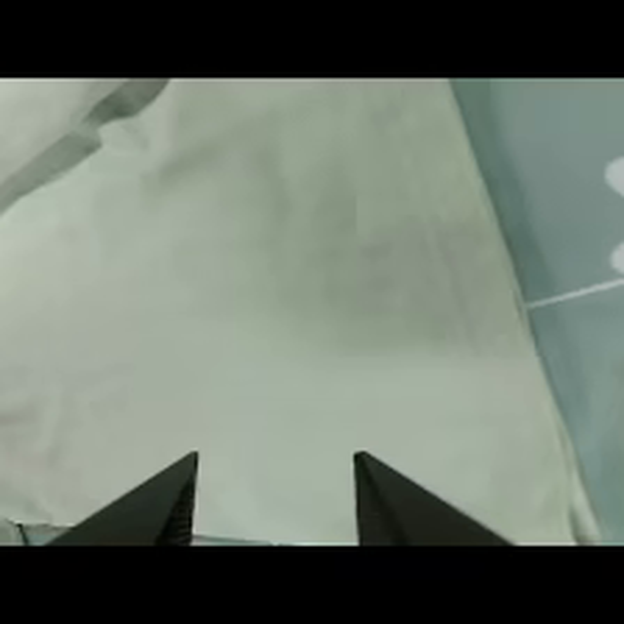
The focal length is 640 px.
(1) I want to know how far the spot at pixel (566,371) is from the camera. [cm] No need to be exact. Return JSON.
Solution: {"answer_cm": 19}
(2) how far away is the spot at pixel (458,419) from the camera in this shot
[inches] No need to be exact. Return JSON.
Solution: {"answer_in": 8}
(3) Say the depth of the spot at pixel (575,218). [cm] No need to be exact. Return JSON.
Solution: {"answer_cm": 17}
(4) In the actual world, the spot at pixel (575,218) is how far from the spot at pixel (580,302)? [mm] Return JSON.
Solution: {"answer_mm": 23}
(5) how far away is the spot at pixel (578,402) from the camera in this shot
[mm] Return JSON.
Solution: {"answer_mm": 189}
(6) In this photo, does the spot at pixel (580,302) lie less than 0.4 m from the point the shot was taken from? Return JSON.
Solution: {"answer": true}
